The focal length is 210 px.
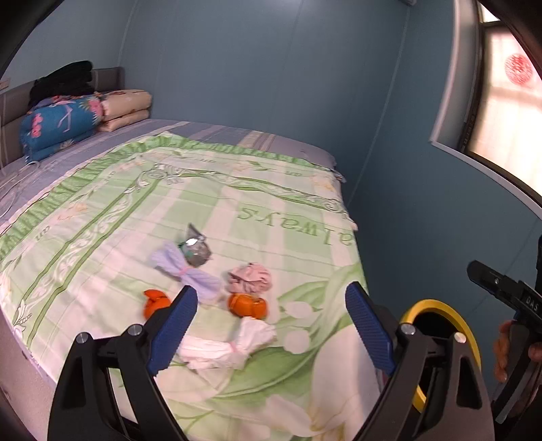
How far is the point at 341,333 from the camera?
0.329 m

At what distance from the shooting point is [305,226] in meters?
0.575

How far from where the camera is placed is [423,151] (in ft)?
2.501

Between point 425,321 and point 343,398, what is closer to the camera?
point 343,398

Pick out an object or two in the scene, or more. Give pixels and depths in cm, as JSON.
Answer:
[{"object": "white tissue", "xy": [230, 346], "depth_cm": 25.8}, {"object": "pink crumpled wad", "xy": [250, 278], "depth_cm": 36.3}, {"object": "orange peel", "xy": [248, 305], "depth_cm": 31.5}, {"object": "lilac tissue bow", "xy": [184, 271], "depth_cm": 34.4}, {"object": "smaller orange scrap", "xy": [153, 302], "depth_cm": 26.7}, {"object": "silver wrapper", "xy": [196, 250], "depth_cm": 37.9}]

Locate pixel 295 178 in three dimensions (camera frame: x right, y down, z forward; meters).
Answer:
(0.097, -0.207, 0.811)

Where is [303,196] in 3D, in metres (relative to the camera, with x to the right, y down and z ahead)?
(0.114, -0.118, 0.713)

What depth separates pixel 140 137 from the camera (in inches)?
41.10

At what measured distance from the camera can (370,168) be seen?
4.835 feet

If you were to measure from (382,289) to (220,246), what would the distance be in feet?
2.738

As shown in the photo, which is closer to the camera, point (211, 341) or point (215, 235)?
point (211, 341)

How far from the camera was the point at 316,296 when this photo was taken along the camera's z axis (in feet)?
1.282

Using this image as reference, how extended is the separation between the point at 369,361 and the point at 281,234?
0.357 m

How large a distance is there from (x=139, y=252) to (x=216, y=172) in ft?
1.472

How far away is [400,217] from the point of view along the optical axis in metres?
0.914

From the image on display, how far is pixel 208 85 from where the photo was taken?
1415mm

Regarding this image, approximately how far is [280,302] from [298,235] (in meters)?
0.213

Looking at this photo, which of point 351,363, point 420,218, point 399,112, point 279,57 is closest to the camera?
point 351,363
